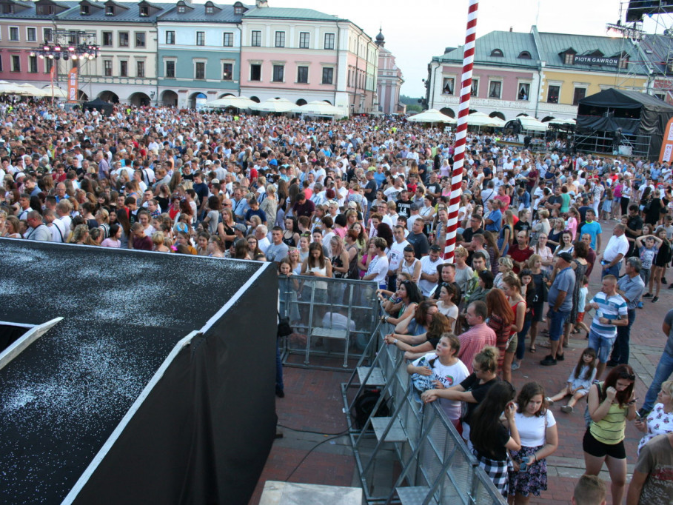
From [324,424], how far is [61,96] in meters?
47.6

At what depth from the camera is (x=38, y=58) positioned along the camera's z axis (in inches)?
2265

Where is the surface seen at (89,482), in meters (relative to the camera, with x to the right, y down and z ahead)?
(-1.06, 0.99, 2.43)

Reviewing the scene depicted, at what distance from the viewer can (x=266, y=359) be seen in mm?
5158

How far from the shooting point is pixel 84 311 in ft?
12.2

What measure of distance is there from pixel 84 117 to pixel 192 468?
28.0m

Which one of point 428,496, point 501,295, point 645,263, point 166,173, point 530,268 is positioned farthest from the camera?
point 166,173

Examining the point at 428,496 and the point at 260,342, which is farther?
the point at 260,342

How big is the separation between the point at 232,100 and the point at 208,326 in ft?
112

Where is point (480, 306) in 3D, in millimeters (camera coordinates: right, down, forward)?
(1375, 514, 5348)

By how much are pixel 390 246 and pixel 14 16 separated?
6332 centimetres

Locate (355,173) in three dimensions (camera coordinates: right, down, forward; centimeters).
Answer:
(49, -207, 1474)

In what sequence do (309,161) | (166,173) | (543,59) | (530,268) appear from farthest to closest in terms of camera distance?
1. (543,59)
2. (309,161)
3. (166,173)
4. (530,268)

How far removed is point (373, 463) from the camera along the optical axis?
5277 millimetres

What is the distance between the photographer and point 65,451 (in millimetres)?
2560

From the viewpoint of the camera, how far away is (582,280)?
760 centimetres

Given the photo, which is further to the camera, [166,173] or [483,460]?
[166,173]

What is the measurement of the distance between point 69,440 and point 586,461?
410cm

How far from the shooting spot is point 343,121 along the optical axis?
4003 centimetres

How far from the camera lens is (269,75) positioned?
55.4m

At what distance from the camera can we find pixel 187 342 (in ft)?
11.0

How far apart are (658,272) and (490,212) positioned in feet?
10.8
